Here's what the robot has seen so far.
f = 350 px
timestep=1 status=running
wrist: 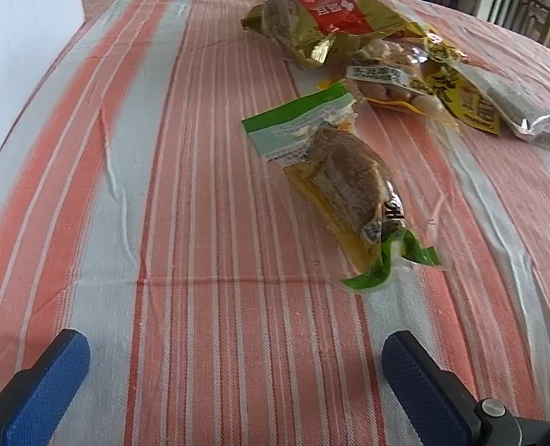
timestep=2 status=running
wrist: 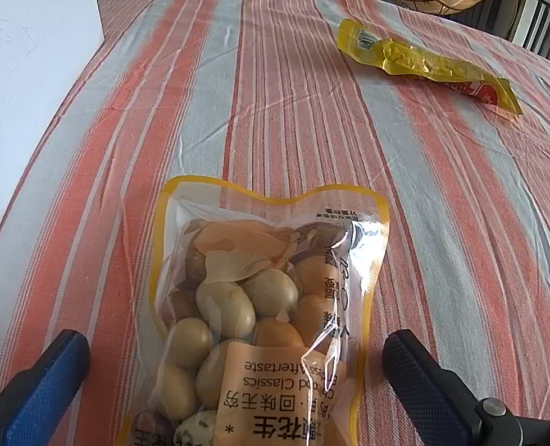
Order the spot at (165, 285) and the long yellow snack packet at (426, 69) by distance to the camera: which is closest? the spot at (165, 285)
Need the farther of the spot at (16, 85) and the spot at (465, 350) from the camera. the spot at (16, 85)
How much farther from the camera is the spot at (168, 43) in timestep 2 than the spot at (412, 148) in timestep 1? 6.1 centimeters
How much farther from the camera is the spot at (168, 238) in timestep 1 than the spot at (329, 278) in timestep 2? 2.9 centimeters
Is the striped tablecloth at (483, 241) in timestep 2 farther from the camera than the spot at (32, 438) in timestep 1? yes
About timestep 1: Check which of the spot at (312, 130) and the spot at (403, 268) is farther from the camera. the spot at (312, 130)
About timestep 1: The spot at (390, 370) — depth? 10.3 centimeters
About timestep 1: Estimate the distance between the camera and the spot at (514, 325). 12.2 centimeters
